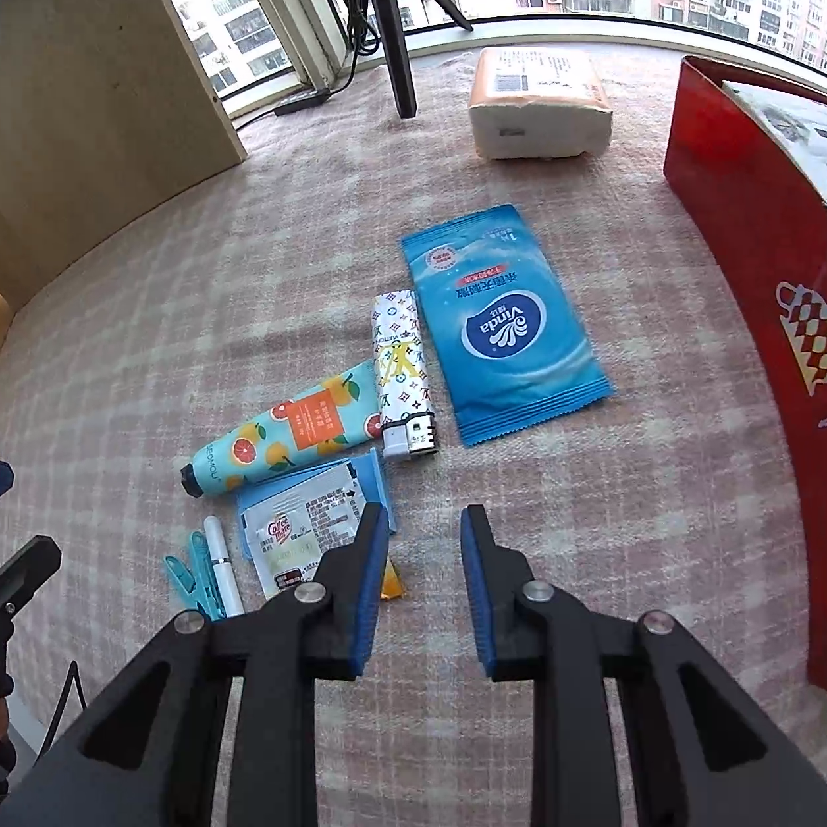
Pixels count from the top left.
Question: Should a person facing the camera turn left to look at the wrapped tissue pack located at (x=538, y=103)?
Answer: yes

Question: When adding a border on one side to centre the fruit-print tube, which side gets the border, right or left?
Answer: left

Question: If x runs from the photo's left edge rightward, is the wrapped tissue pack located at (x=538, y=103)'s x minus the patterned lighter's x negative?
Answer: no

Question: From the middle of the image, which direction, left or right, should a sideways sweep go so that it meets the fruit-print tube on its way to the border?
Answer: left

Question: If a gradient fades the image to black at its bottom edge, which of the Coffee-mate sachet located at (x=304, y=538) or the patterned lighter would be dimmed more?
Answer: the Coffee-mate sachet

